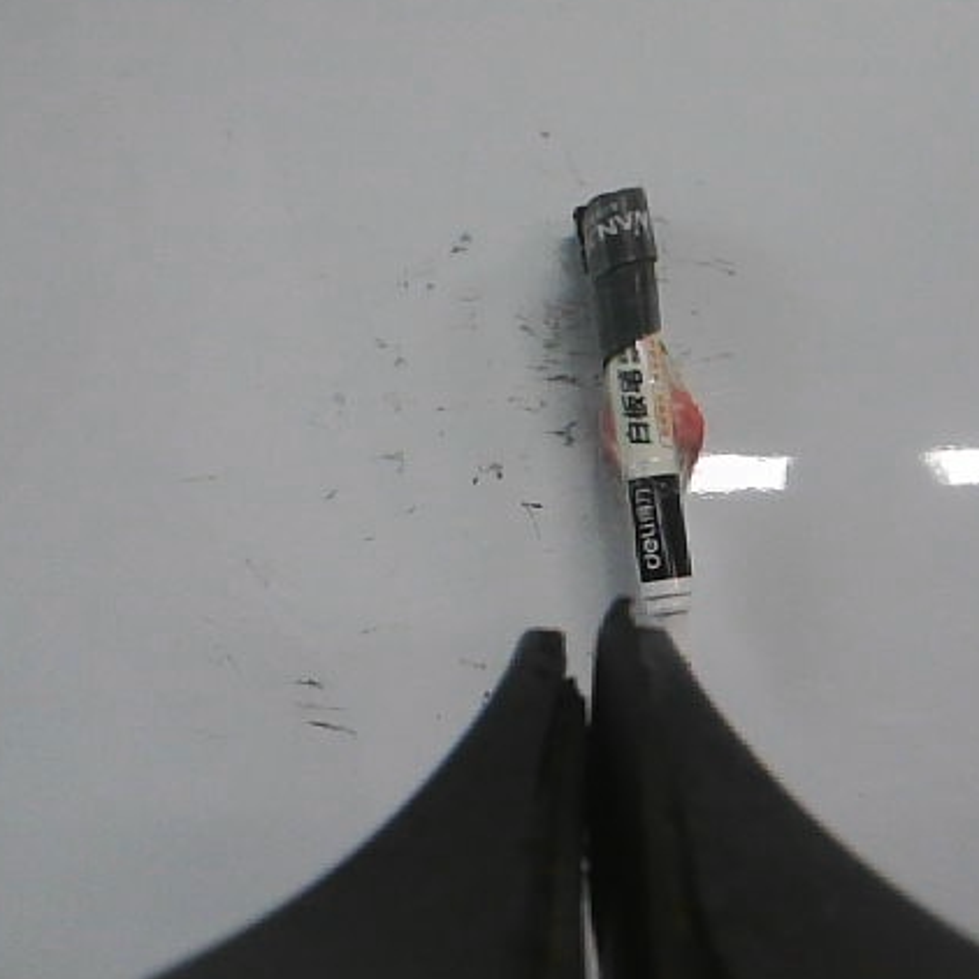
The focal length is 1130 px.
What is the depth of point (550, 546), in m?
0.330
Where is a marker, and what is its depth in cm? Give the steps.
Pixel: (648, 404)
Endpoints: (609, 192), (688, 600)
Apparent span = sqrt((688 - 609)^2 + (600 - 192)^2) = 416 px
Actual span ≈ 11.4 cm
Depth = focal length * actual span / apparent span = 1130 * 11.4 / 416 = 31.0 cm
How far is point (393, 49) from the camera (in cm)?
34.4
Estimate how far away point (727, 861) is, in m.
0.075
